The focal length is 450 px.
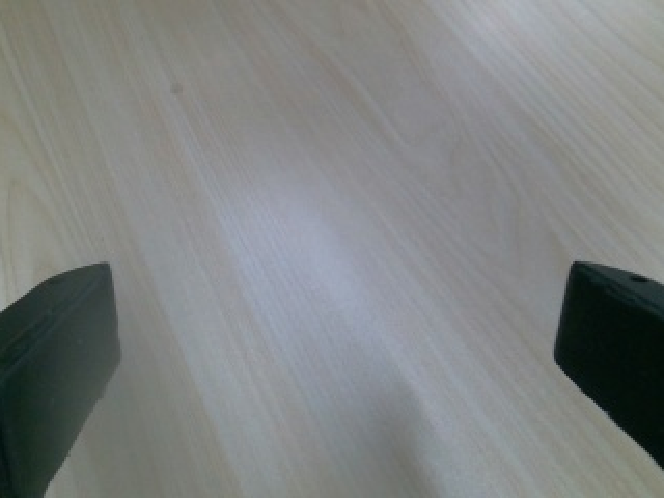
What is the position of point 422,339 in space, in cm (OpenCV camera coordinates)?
(3.2, 3.3, 16.7)

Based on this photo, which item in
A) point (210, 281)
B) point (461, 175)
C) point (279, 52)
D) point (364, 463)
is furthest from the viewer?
point (279, 52)

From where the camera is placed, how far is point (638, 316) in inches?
3.09

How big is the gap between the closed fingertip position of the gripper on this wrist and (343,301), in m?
0.059

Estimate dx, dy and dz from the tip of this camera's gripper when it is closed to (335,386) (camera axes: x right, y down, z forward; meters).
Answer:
(0.002, 0.041, 0.044)

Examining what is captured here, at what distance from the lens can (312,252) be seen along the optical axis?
17.8 centimetres

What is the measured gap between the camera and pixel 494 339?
0.170 metres

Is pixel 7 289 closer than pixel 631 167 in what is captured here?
Yes

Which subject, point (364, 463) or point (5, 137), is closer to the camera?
point (364, 463)

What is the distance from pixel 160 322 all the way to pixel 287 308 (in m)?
0.047

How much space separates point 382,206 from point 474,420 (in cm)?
8.7

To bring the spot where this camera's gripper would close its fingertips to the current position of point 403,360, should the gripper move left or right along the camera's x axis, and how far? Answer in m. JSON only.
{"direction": "right", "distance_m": 0.026}

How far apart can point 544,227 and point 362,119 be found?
0.295 feet

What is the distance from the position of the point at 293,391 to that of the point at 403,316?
4.9 cm

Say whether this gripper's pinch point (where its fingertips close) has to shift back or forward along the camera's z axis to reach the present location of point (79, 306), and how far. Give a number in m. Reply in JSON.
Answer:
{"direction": "back", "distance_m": 0.039}

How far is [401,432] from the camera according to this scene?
0.153 metres

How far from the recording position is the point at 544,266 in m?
0.184

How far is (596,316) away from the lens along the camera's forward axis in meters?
0.087

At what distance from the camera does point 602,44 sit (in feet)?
0.788

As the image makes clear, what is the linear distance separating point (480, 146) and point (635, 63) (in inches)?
3.99

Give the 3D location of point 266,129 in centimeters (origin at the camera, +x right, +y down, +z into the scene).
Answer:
(-3.0, -5.4, 20.1)

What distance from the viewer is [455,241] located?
0.608ft

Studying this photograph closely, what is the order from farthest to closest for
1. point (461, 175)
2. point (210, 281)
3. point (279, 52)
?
point (279, 52)
point (461, 175)
point (210, 281)

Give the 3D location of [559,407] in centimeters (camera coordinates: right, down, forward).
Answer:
(7.8, 5.5, 16.2)

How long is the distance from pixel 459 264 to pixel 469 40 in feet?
0.413

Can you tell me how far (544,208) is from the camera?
195 mm
